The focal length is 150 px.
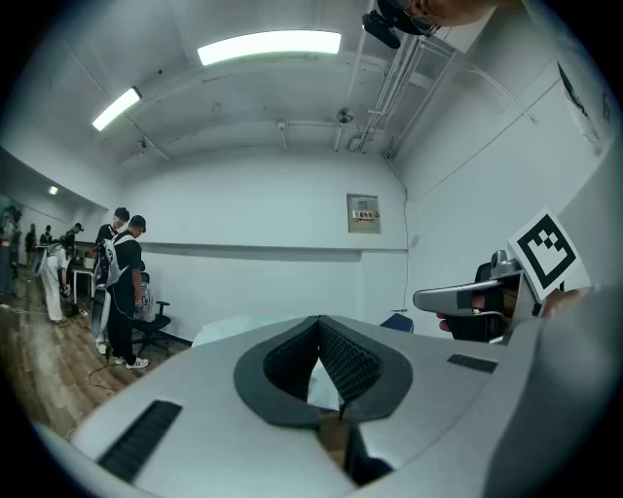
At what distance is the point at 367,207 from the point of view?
1.89 m

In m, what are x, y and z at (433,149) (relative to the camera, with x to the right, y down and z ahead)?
(1.470, -1.197, 1.298)

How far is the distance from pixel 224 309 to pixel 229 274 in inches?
18.37

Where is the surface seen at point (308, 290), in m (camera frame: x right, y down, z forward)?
(-0.069, 0.543, 1.772)

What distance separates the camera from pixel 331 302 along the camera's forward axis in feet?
5.78

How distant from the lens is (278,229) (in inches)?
68.14

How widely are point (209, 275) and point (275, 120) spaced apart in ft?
7.22

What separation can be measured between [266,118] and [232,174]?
35.79 inches

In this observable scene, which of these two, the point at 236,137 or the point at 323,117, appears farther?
the point at 236,137

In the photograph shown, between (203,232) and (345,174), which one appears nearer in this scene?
(203,232)

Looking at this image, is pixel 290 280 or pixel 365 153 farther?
pixel 365 153

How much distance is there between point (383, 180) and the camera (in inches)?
77.79

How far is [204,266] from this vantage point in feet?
5.64

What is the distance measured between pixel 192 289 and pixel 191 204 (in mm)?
1198

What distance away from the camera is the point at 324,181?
189.4 centimetres

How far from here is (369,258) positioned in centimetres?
179.8

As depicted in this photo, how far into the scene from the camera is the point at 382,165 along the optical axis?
2.03 meters
